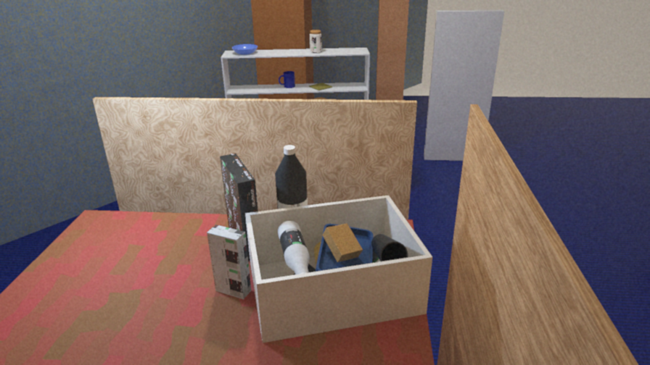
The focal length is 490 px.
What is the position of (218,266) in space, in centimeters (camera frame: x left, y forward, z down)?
(26.8, 123.1, 21.3)

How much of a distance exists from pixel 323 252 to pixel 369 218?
0.21 metres

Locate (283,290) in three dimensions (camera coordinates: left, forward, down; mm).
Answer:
(91, 1060, 236)

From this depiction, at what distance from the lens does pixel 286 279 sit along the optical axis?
41.32 inches

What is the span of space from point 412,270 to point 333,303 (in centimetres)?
19.6

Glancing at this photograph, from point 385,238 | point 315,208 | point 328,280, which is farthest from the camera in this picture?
point 315,208

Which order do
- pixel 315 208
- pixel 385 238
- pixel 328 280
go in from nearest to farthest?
pixel 328 280, pixel 385 238, pixel 315 208

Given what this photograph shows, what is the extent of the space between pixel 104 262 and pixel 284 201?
1.788ft

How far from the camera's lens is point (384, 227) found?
55.23 inches

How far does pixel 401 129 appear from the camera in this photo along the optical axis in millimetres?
1673

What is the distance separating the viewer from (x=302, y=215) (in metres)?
1.33

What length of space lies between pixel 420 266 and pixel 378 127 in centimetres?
67.9

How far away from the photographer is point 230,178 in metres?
1.35

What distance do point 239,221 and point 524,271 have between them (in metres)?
0.75

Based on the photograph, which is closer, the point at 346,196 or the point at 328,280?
the point at 328,280

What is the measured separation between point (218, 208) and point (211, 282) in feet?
1.99

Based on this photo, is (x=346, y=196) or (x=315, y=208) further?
(x=346, y=196)

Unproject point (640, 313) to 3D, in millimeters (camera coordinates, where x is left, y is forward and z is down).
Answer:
(-1588, 2453, 658)

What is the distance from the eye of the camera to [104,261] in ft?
4.60

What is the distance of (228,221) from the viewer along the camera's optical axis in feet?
4.97

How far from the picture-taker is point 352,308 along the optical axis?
1129 millimetres

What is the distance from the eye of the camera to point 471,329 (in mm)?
1313
